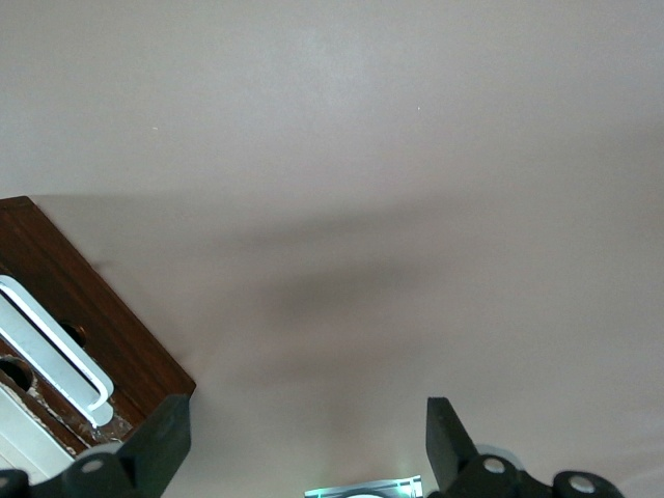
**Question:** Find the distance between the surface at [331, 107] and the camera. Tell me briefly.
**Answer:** Maybe 19.8 inches.

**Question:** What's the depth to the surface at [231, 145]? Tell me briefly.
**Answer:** I'd say 20.4 inches.

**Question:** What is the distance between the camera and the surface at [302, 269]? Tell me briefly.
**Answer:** That's 22.5 inches.

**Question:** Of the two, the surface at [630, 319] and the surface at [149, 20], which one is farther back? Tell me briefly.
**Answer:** Probably the surface at [630, 319].

